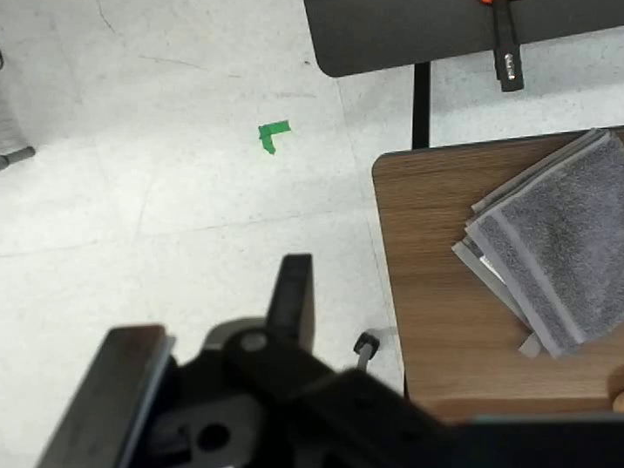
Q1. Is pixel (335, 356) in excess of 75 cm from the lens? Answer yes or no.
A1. Yes.

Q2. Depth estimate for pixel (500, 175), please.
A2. About 60.7 cm from the camera.

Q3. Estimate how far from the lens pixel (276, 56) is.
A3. The depth is 140.0 cm.

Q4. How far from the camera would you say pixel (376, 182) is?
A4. Somewhere near 64.7 cm.

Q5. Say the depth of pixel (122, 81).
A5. Around 152.3 cm.

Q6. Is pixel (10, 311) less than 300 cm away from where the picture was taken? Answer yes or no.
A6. Yes.

